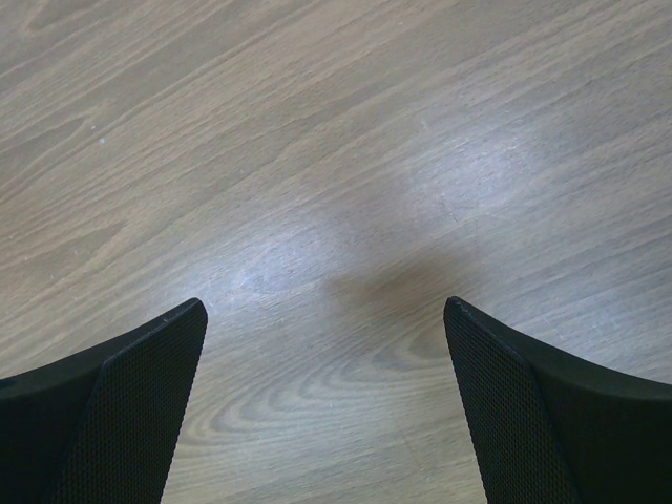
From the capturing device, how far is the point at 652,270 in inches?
7.60

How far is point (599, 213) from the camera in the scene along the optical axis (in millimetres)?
197

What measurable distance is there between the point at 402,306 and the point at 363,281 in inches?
0.96

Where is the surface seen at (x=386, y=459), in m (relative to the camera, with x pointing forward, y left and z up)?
(0.224, -0.026, -0.112)

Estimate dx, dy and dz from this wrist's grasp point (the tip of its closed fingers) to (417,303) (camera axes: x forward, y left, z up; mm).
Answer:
(68, -47, -7)

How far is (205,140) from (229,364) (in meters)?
0.13

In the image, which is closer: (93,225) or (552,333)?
(552,333)

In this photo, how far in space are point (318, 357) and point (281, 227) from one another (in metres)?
0.08

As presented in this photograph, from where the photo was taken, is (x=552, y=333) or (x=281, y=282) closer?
(x=552, y=333)

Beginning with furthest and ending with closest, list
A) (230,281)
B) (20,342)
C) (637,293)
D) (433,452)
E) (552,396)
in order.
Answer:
(20,342), (230,281), (433,452), (637,293), (552,396)

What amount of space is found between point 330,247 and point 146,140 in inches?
5.21

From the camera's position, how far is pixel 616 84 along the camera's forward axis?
0.19 metres

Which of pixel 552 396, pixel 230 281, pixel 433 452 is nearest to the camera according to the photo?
pixel 552 396

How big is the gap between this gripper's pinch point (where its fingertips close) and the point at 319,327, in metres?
0.08

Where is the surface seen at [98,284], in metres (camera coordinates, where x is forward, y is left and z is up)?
(0.260, 0.153, -0.019)

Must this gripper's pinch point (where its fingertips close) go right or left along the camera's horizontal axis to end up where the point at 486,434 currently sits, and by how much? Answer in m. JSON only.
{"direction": "right", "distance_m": 0.045}

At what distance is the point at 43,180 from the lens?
0.27m

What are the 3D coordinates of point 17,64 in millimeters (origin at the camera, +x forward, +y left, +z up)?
(268, 212, 125)

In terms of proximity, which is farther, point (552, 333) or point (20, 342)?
point (20, 342)

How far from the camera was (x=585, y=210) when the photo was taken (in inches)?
7.82

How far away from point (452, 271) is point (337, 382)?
0.09 metres

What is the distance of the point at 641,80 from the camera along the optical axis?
192 mm

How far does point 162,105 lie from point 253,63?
6.2 cm

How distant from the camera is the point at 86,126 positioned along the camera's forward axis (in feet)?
0.85

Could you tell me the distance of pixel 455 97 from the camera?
0.21 metres

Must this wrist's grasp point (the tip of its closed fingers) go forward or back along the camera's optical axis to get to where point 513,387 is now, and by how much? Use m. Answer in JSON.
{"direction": "back", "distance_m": 0.058}

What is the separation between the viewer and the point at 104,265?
25.9cm
